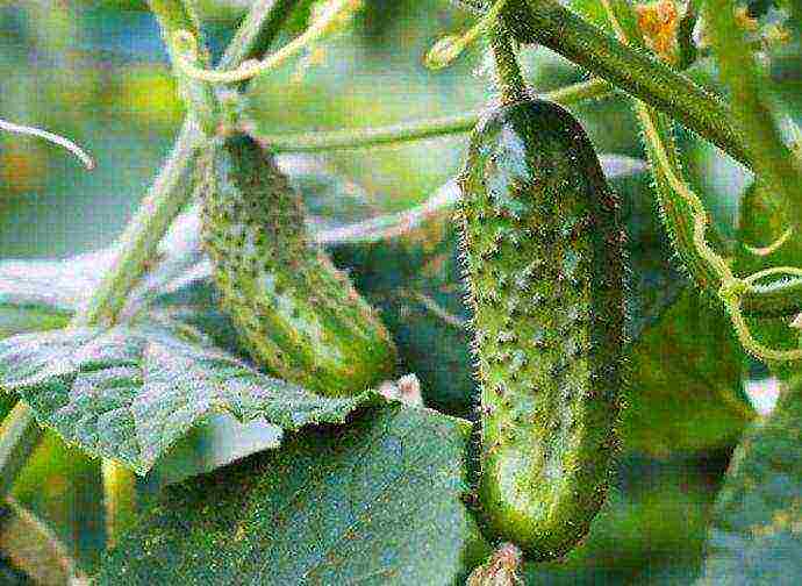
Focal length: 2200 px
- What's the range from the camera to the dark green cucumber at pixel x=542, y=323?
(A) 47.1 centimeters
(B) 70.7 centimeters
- (A)
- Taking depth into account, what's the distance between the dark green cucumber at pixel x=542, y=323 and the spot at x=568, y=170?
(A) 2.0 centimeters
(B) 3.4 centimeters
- (B)
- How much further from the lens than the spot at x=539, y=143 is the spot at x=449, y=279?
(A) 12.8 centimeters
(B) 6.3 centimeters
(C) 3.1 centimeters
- (A)
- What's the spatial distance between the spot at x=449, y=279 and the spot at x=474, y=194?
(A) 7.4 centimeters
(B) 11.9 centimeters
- (B)
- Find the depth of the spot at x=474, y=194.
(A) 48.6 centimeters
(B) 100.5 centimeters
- (A)
